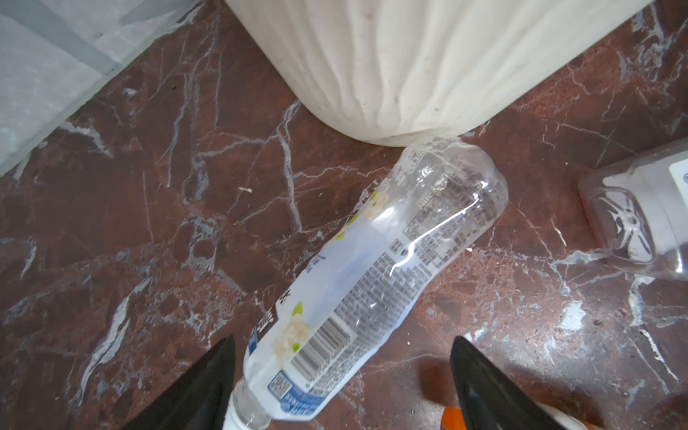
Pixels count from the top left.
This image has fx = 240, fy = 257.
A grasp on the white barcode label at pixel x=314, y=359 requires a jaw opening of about 16 millimeters.
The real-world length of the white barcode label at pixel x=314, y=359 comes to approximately 35 millimeters.
